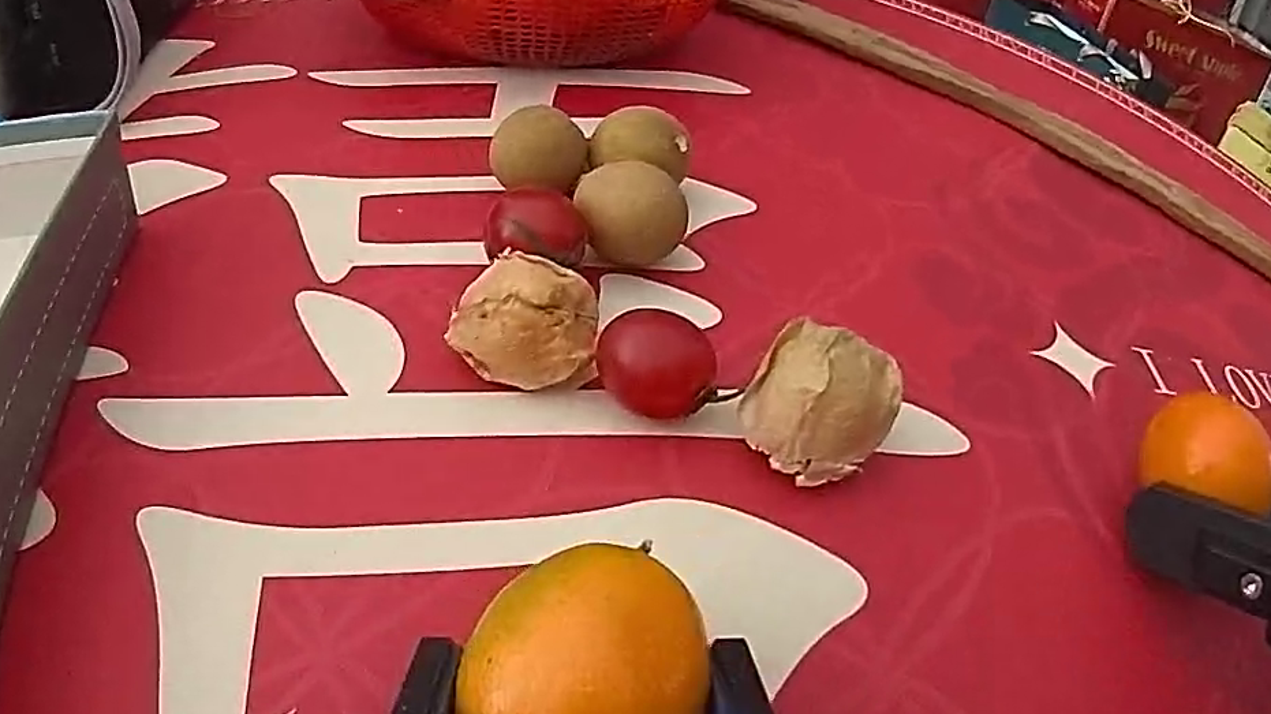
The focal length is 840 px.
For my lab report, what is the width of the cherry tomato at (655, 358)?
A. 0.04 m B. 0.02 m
B
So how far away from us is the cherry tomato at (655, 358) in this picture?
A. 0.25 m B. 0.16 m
B
